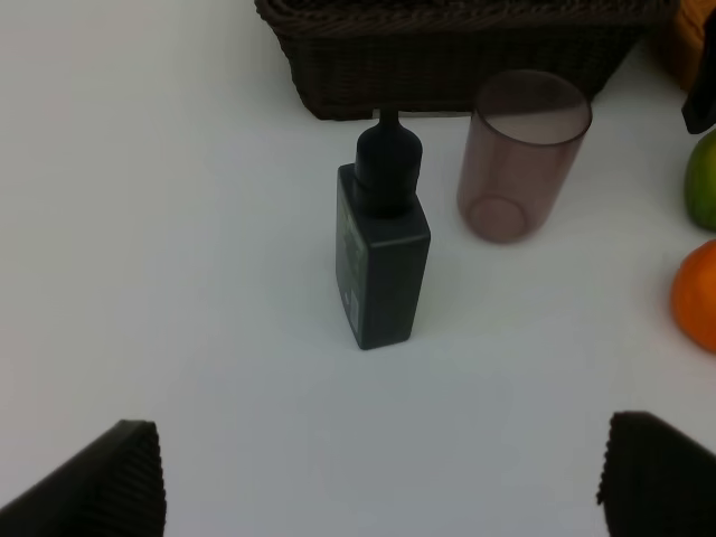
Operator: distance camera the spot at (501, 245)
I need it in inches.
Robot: Roughly 18 inches
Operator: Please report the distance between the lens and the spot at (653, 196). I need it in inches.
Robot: Roughly 20 inches
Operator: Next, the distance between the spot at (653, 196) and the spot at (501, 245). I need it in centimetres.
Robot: Roughly 13 centimetres
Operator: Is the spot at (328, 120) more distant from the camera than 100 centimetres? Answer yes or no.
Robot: No
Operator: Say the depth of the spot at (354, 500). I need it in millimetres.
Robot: Roughly 358 millimetres
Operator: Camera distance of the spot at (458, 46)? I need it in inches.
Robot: Roughly 18 inches
